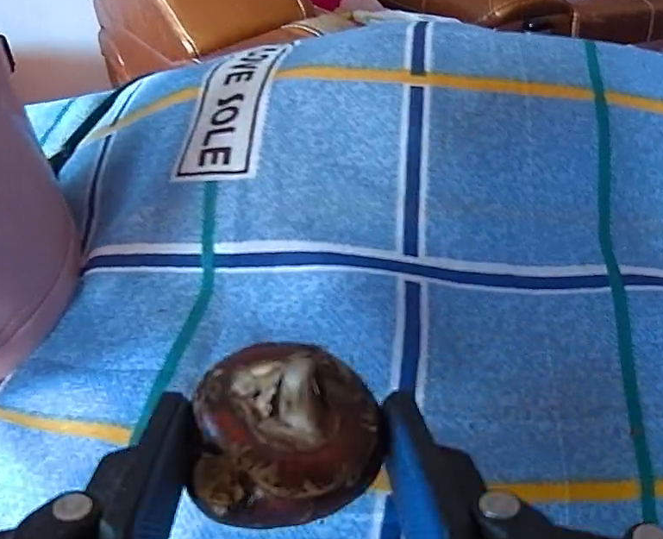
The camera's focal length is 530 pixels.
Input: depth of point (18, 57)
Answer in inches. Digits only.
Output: 70.3
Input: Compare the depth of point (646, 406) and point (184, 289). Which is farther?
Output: point (184, 289)
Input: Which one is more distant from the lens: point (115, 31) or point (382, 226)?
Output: point (115, 31)
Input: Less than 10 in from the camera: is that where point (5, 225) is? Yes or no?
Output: yes
